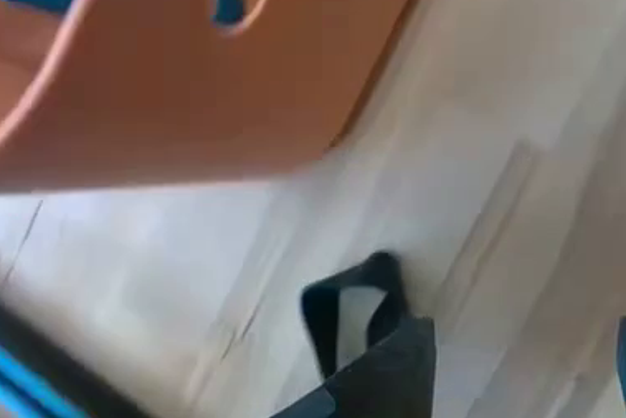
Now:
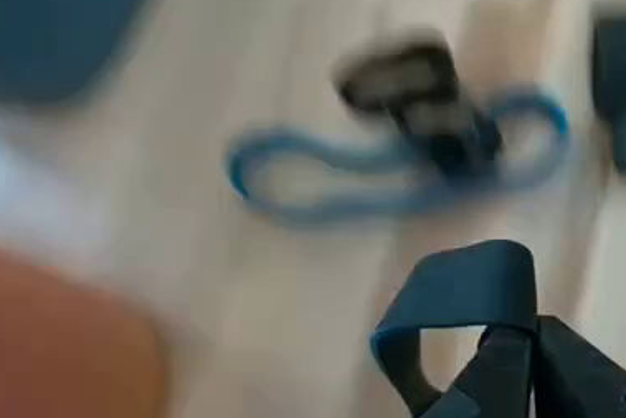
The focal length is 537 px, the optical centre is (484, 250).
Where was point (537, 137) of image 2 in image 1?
out of view
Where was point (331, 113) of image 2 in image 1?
out of view
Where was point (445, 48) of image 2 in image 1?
out of view
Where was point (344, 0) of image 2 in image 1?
out of view
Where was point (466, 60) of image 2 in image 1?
out of view
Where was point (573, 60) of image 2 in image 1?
out of view
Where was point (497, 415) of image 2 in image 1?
on the gripper
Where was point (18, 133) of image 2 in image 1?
out of view
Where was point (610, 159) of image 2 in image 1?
out of view
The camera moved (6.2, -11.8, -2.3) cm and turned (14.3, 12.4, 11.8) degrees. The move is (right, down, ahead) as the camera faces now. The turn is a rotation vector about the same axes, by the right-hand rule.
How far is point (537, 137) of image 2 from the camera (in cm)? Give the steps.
Match in image 1: out of view, so can't triangulate
Depth by eye ≈ 24.6 cm
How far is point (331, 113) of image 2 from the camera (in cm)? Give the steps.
Match in image 1: out of view, so can't triangulate
Depth by eye ≈ 25.3 cm
